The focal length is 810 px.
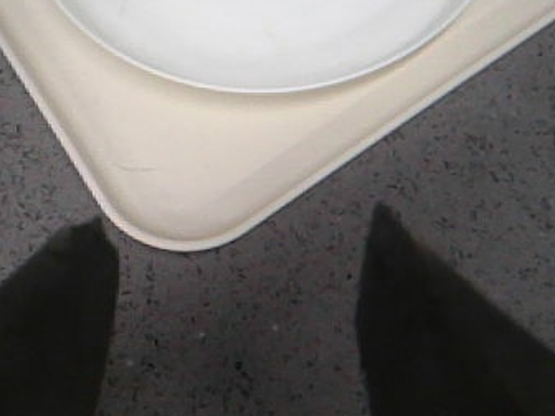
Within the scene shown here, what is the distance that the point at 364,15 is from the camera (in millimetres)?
294

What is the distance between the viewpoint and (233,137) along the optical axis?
0.930ft

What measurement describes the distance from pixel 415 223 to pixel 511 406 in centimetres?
19.6

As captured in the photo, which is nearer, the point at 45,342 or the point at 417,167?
the point at 45,342

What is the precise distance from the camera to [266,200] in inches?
10.87

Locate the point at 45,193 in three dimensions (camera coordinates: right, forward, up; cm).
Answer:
(-8.0, 27.9, 0.5)

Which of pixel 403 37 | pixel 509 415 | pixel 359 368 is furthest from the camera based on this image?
pixel 403 37

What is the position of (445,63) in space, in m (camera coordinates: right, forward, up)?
(0.060, 0.290, 0.052)

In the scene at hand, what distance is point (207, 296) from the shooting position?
26.8 cm

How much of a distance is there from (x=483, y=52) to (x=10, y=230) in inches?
6.97

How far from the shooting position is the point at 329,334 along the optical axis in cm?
26.4

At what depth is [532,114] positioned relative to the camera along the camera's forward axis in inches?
11.17

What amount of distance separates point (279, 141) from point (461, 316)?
0.192 metres

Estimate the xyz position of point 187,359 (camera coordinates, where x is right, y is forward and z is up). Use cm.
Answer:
(-2.8, 26.2, -4.7)

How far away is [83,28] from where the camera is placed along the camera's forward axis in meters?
0.278

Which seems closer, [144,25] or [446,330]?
[446,330]

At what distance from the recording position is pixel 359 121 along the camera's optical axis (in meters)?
0.284

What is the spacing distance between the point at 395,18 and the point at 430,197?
6.8 cm

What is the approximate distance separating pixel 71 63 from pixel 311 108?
0.090 m

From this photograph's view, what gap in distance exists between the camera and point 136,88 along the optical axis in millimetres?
290

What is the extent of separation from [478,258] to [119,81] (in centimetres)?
13.8

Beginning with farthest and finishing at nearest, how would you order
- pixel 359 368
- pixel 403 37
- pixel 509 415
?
1. pixel 403 37
2. pixel 359 368
3. pixel 509 415

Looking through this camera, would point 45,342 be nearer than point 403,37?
Yes
